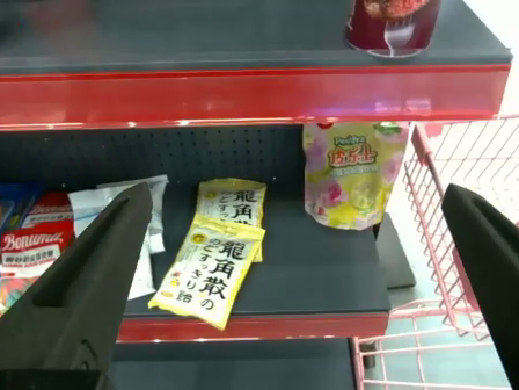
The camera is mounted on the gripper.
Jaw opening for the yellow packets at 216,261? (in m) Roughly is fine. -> 0.12 m
